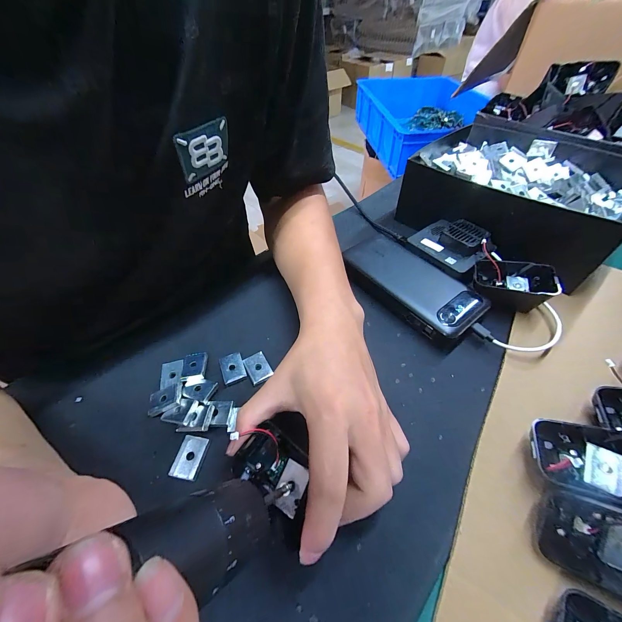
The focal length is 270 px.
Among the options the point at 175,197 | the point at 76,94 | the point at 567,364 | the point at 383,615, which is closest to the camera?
the point at 76,94

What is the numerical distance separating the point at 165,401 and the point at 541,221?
40.2 centimetres

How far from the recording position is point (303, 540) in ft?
0.47

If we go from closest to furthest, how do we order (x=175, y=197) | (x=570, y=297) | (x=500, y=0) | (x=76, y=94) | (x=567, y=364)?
(x=76, y=94)
(x=175, y=197)
(x=567, y=364)
(x=570, y=297)
(x=500, y=0)

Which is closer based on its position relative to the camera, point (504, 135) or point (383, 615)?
point (383, 615)

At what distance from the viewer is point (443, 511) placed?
0.18 m

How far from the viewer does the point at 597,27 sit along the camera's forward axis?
0.43 meters

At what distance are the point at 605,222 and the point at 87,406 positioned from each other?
1.678 feet

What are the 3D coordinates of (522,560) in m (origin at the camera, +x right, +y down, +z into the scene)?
(0.129, 0.152, 0.166)

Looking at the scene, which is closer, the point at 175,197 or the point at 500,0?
the point at 175,197

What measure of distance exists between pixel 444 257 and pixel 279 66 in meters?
0.24

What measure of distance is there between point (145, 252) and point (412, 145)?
79.3 centimetres

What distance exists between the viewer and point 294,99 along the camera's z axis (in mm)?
222

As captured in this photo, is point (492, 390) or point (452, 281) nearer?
point (492, 390)

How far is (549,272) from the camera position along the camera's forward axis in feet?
0.89

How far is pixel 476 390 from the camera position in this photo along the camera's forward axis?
0.24 meters

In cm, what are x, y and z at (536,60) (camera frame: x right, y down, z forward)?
(41.1, -45.6, 49.6)

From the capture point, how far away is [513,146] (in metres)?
0.39

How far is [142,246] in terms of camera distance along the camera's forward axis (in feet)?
0.72

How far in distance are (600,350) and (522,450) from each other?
0.15m

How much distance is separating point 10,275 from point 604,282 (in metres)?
0.55

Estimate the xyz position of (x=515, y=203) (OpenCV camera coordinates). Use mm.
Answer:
(229, -121, 305)

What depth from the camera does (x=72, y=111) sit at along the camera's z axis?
0.436ft
